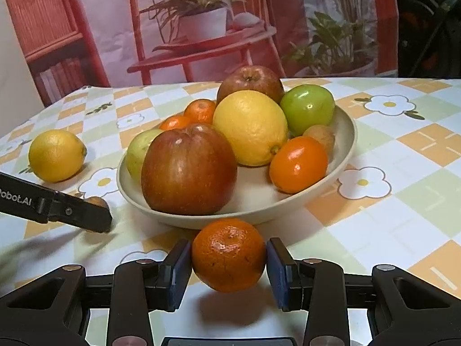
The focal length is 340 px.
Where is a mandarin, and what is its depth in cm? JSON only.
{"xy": [229, 254], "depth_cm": 12.7}
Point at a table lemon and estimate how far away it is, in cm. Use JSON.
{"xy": [57, 155], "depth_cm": 30.3}
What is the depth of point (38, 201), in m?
0.158
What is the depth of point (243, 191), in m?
0.243
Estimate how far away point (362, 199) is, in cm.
21.1
